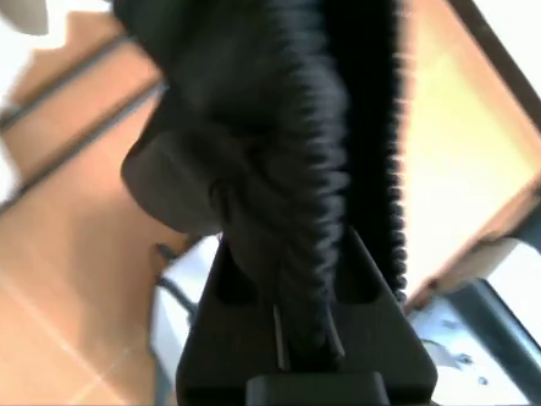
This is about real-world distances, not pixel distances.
dist the point at [472, 16] to the point at [526, 137]: 0.48 metres.
distance between the point at [441, 99] and the point at [105, 10]: 1.13 metres.
the point at [105, 55] / the point at [482, 28] distance: 1.27 metres.
the point at [105, 10] depth from viewpoint: 1.11 metres.
the point at [472, 16] camera distance: 1.42 metres.
sensor-to-point at [431, 147] distance: 1.39 metres.
